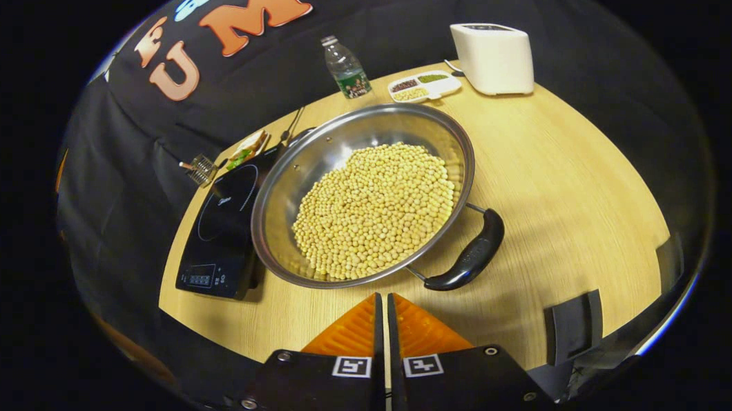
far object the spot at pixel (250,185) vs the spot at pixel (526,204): the spot at pixel (250,185)
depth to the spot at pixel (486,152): 25.0 centimetres
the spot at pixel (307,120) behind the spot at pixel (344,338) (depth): 48.6 centimetres
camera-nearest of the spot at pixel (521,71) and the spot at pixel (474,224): the spot at pixel (474,224)
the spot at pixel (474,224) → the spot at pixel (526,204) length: 6.5 centimetres
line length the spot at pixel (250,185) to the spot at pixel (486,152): 38.1 centimetres
